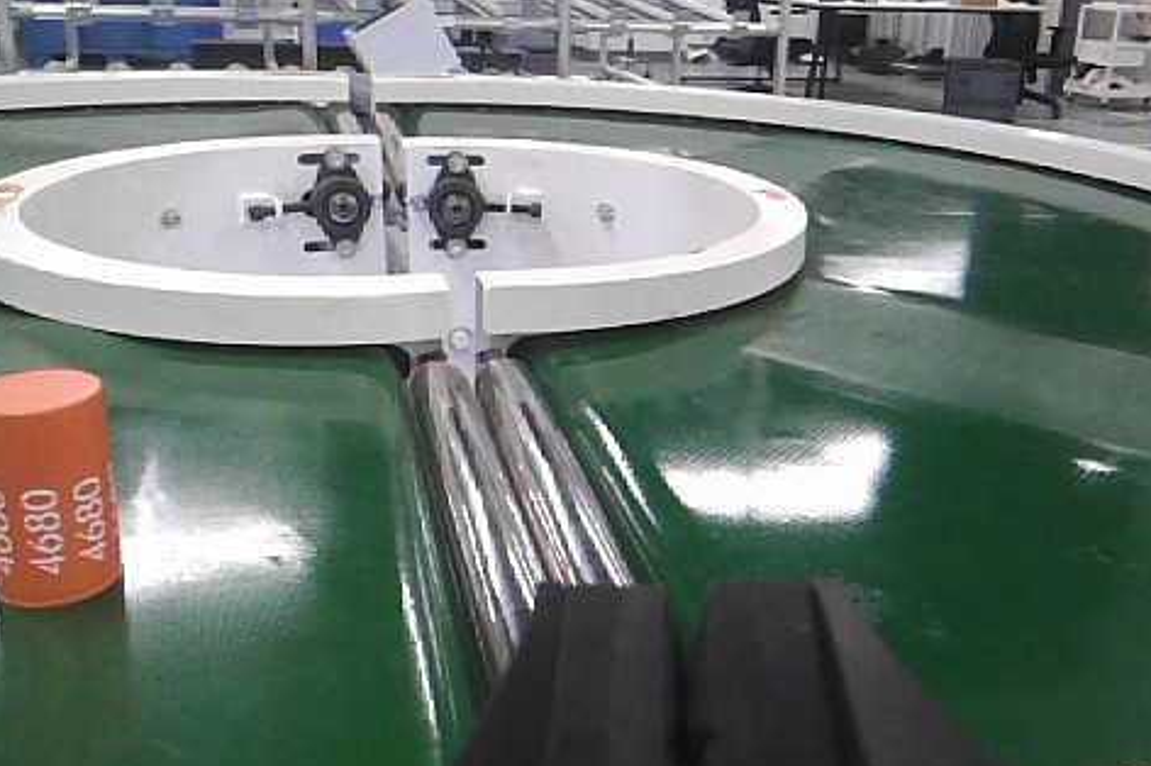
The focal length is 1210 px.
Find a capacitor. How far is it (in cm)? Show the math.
Pixel: (42, 491)
Edge pixels: (31, 373), (60, 605)
Size in the image = sqrt((60 - 31)^2 + (605 - 373)^2) = 234 px
True size: about 8.6 cm
Distance from the camera = focal length * true size / size in the image = 1210 * 8.6 / 234 = 44.5 cm
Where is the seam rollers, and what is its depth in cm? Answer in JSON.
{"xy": [491, 501], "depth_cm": 54.2}
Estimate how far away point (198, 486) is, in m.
0.542
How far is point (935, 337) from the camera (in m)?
0.801
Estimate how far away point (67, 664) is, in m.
0.410
